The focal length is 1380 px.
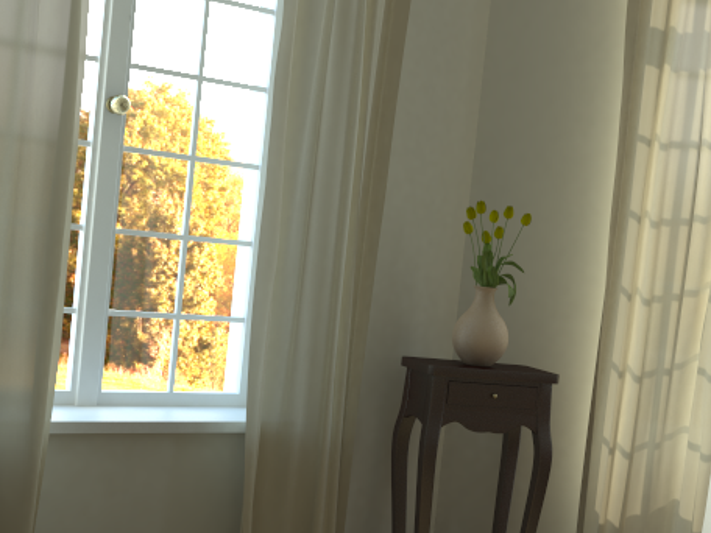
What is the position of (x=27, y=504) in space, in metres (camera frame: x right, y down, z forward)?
(-0.98, 0.71, 4.12)

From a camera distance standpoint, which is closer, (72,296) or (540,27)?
(72,296)

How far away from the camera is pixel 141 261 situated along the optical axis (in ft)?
16.3

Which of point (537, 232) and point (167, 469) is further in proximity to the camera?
point (537, 232)

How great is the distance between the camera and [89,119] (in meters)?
4.82

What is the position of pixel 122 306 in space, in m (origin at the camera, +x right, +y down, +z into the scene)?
(-0.83, 0.14, 4.94)

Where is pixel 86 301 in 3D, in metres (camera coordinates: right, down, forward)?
(-0.93, 0.12, 4.82)

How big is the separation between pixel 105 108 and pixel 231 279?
0.82 meters

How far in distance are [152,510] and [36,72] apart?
1537 mm

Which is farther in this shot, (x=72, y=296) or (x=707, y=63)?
(x=707, y=63)

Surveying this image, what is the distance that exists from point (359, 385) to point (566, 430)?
3.19 feet

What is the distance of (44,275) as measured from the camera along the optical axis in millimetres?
4132

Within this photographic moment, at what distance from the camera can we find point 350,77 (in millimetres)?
4858

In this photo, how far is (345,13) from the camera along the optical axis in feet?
15.9

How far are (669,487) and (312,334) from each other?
5.16ft

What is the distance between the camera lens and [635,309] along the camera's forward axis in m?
5.25

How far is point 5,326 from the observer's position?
4.10 m

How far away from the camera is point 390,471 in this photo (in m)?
5.35

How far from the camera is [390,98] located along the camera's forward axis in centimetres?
498

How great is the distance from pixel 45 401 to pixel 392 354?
1.58 m

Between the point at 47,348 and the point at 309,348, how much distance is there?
1048 millimetres
